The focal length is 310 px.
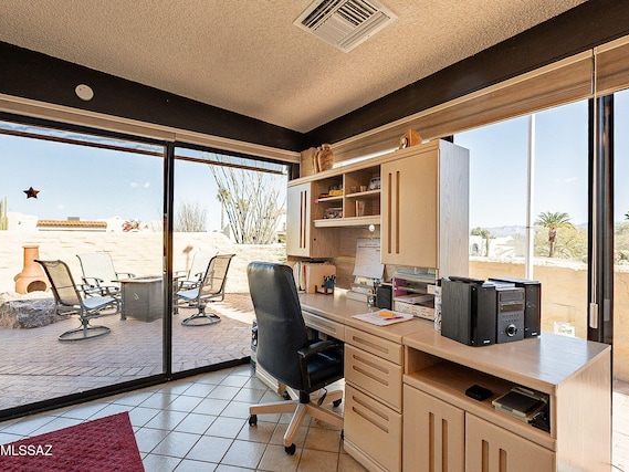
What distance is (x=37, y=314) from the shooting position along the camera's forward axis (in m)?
2.57

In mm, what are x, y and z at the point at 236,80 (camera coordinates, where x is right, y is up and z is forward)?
(-634, 1257, 2527)

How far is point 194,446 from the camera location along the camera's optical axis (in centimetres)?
196

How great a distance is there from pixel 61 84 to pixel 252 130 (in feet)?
5.13

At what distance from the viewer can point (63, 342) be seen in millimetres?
2635

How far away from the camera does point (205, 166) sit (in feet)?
10.4

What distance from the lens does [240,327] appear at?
3654mm

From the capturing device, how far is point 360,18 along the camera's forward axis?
5.80ft

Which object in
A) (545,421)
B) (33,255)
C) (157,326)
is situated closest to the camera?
(545,421)

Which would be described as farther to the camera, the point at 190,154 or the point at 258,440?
the point at 190,154

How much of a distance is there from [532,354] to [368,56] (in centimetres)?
200

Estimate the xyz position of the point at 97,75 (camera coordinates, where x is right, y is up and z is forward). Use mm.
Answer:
(-1682, 1244, 2413)

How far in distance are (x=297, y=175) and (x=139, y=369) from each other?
8.18 ft

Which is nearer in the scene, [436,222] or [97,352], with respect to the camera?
[436,222]

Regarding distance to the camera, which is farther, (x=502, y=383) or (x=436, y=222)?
(x=436, y=222)

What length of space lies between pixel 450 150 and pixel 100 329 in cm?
325

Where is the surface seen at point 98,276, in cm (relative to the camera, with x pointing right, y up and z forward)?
(-193, -37, 279)

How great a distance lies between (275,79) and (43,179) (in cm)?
196

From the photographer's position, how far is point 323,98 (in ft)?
9.27

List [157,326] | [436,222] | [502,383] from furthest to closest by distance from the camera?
[157,326], [436,222], [502,383]

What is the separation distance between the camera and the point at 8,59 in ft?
6.90

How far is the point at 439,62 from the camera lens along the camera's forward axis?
2.22 metres

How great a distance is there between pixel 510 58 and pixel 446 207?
3.27ft
